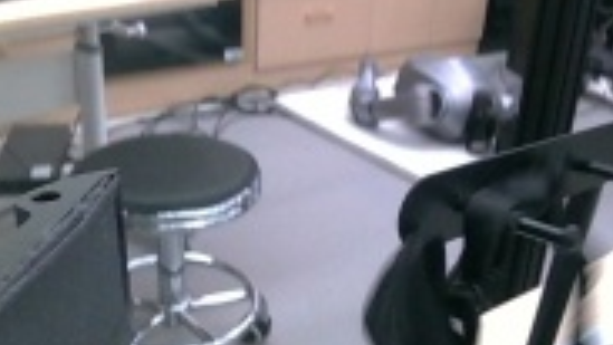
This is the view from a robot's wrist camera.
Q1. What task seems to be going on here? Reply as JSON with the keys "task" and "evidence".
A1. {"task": "unclear", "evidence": "no object is clearly being gripped or moved in the view"}

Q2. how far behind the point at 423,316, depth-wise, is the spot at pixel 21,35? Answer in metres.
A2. 1.01 m

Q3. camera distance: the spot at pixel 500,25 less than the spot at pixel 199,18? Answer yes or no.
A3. no

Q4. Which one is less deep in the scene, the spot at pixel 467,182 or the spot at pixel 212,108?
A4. the spot at pixel 467,182

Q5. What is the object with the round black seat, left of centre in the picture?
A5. A stool with a chrome base

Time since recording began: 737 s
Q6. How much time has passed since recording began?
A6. 737 seconds have passed since recording began.

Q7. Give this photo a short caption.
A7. Cluttered workspace with wheeled furniture

